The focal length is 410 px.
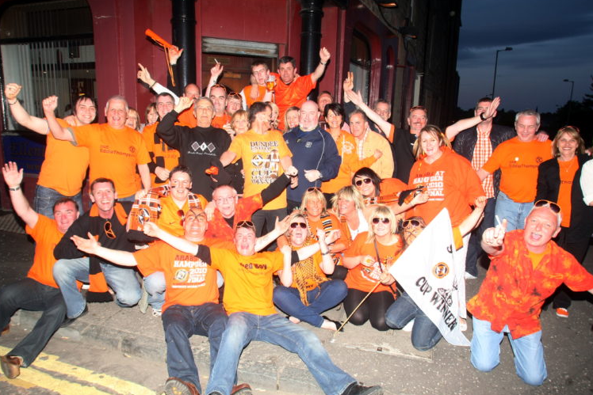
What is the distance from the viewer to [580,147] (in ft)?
15.5

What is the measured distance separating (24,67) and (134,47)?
11.0 feet

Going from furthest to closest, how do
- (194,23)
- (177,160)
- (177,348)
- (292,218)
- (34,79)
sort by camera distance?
(34,79) → (194,23) → (177,160) → (292,218) → (177,348)

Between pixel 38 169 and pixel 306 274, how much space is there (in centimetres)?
682

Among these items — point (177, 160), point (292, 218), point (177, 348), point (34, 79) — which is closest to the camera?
point (177, 348)

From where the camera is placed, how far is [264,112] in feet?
16.4

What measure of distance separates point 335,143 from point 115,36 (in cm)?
445

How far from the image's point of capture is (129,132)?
498 centimetres

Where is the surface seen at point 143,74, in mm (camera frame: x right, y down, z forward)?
(-2279, -1845, 6007)

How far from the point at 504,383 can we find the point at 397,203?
204 centimetres

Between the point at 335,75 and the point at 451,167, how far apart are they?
4.86 m

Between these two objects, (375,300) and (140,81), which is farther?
(140,81)

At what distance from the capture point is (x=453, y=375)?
354 cm

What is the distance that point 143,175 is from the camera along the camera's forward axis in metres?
5.09

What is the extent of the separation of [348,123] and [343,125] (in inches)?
27.8

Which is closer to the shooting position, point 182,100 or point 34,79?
point 182,100

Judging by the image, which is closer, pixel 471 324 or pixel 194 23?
pixel 471 324

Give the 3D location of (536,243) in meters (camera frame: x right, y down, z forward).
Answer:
(2.01, 0.38, 3.45)

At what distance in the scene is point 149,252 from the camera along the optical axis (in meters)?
3.78

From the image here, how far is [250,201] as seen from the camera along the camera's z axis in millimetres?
4819

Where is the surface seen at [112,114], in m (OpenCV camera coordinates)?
(-2.21, -1.00, 4.84)

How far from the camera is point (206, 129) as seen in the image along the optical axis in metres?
5.01

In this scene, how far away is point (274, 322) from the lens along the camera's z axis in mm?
3685
